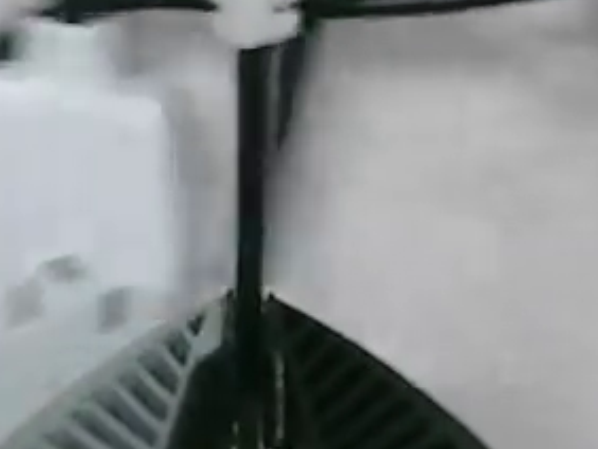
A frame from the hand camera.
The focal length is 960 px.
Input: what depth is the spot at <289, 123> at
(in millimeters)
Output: approx. 132 mm
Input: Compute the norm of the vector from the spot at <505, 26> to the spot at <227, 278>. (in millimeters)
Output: approx. 55 mm
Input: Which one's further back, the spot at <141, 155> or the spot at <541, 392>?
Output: the spot at <541, 392>
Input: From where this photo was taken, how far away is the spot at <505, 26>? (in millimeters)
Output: approx. 127 mm
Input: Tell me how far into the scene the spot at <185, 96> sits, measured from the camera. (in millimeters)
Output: approx. 135 mm
